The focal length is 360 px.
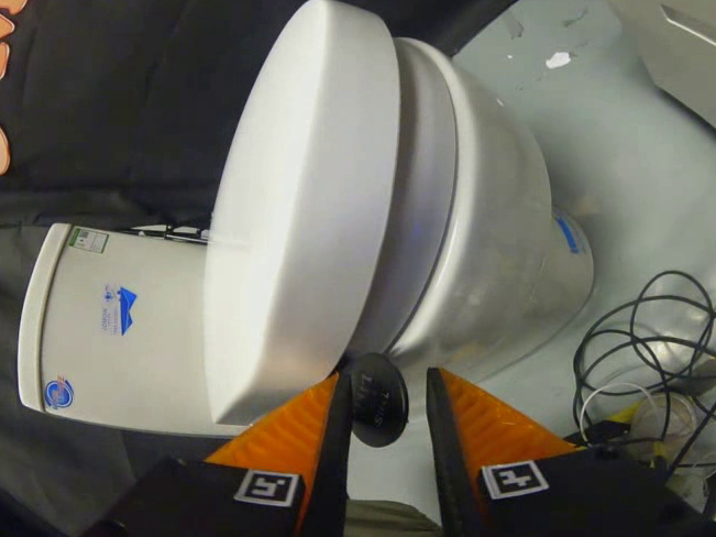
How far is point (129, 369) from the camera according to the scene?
406mm

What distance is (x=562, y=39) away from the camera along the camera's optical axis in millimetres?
568

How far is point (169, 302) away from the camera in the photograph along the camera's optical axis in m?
0.51

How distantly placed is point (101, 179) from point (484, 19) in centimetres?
146.7

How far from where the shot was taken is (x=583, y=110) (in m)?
0.52

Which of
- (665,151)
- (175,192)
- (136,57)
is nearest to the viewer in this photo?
(665,151)

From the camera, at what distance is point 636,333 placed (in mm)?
402

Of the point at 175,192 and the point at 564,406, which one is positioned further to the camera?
the point at 175,192

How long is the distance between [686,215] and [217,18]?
112.4cm

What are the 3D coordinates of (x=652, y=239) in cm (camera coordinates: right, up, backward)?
(46.3, 3.6, -41.3)

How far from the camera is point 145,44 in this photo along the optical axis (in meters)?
0.61

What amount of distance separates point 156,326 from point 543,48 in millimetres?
1054

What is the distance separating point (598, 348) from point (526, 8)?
1049 mm

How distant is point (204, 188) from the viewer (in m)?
1.19

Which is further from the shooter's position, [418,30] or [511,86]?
[418,30]

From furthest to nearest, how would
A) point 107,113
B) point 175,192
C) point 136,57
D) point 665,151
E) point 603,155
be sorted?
point 175,192 → point 107,113 → point 136,57 → point 603,155 → point 665,151

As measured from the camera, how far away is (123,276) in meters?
0.48

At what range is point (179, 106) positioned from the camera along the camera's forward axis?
0.85 meters

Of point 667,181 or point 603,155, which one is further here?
point 603,155

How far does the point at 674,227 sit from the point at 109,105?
4.540ft

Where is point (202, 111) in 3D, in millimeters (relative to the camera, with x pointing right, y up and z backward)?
(-484, 525, -897)

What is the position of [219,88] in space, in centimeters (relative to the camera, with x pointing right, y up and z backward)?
(-41.6, 57.7, -83.9)

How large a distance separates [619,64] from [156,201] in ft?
4.95
